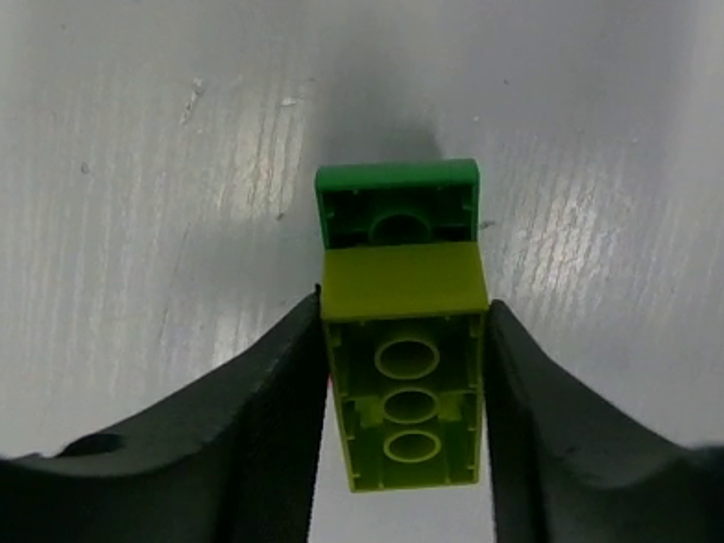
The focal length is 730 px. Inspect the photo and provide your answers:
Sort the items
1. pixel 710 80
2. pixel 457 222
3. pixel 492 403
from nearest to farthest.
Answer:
1. pixel 492 403
2. pixel 457 222
3. pixel 710 80

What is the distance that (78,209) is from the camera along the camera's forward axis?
18.3cm

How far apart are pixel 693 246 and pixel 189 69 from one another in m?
0.133

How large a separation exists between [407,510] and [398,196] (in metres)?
0.096

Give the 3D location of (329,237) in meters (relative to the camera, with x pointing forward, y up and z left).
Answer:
(0.147, 0.007, 0.006)

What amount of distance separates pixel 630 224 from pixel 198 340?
11.4 cm

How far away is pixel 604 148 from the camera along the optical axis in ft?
0.570

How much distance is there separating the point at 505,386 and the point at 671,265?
0.099 meters

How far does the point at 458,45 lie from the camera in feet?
0.556

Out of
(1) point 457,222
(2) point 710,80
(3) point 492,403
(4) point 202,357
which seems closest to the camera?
(3) point 492,403

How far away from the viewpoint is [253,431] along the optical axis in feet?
0.289

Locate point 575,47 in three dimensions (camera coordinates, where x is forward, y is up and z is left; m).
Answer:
(0.168, 0.054, -0.052)

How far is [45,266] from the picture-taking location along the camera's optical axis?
0.614ft

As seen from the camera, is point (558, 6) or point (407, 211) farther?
point (558, 6)

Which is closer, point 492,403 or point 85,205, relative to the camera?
point 492,403

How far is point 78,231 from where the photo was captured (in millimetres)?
185

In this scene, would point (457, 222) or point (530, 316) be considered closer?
point (457, 222)

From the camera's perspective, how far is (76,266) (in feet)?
0.613

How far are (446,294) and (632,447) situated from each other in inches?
2.47

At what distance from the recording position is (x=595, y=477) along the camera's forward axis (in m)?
0.062

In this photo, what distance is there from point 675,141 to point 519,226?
1.74 inches

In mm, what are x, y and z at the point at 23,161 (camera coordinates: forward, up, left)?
(181, 27, 81)

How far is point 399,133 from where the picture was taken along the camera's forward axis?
0.575 feet
